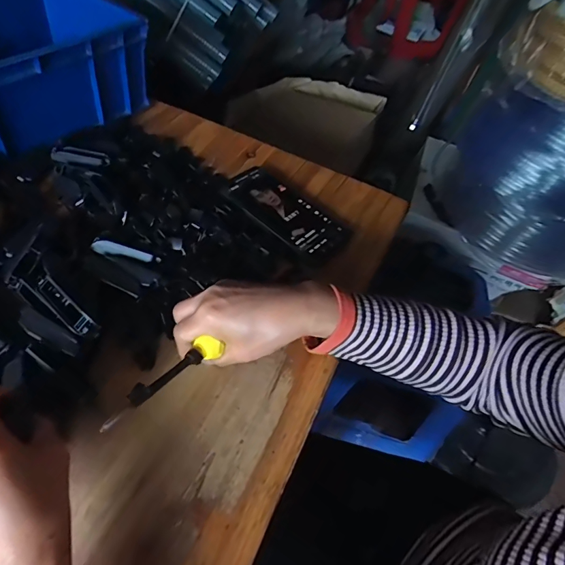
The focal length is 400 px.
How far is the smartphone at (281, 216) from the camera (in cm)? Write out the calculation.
Edges: (240, 173), (336, 254)
Actual span across the view ~ 15.7 cm
Apparent span = sqrt((336 - 240)**2 + (254 - 173)**2) = 126 px
Depth = focal length * actual span / apparent span = 400 * 15.7 / 126 = 49.8 cm
